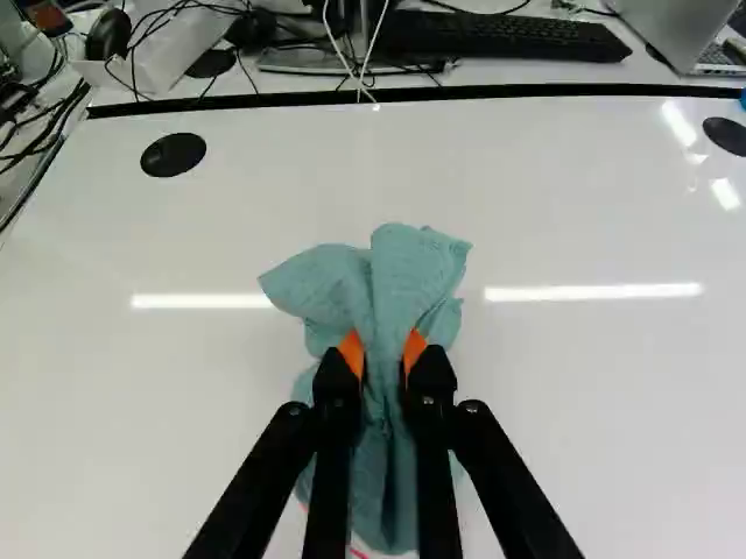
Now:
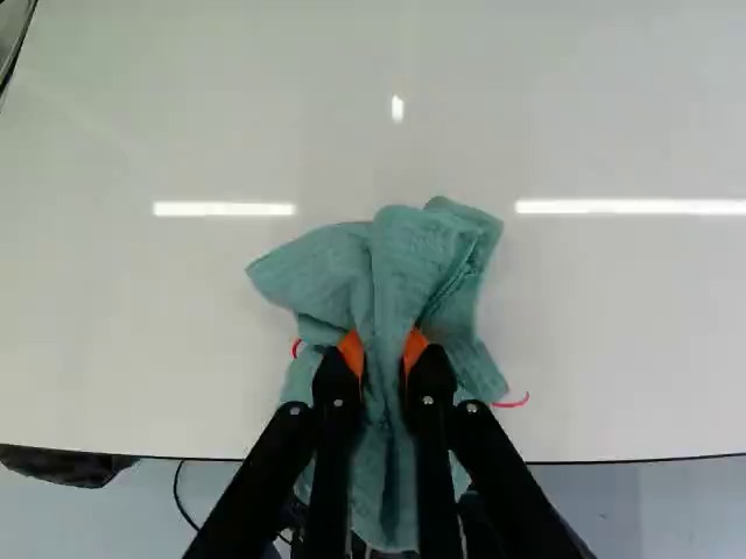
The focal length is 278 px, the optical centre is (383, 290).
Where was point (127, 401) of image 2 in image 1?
out of view
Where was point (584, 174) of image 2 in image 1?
[483, 347]
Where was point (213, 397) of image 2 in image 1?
out of view
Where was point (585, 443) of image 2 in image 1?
out of view
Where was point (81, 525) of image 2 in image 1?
out of view
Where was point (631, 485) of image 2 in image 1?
out of view
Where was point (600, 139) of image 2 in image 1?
[494, 316]
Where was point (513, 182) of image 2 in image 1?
hidden
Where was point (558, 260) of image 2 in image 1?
hidden
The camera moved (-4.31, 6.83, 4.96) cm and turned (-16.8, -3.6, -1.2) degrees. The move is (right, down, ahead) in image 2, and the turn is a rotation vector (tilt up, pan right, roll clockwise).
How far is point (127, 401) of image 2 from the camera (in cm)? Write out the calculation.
Same point in image 1: out of view, so can't triangulate
Estimated depth ≈ 20.8 cm
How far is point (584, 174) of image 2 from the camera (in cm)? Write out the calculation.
Same point in image 1: (483, 347)
Lens distortion: small
Corrected for the turn = (483, 347) rotated by (16.8, 3.6, 1.2) degrees = (501, 267)
Disparity in y = 267 − 174 = 93 px
Pixels from centre = 267 − 290 = -23 px
Depth = (focal length × move down − pixels from centre × move ahead) ÷ disparity = (278 × 6.83 − (-23) × 4.96) ÷ 93 = (1898.74 − (-114.08)) ÷ 93 = 2012.82 ÷ 93 = 21.6 cm
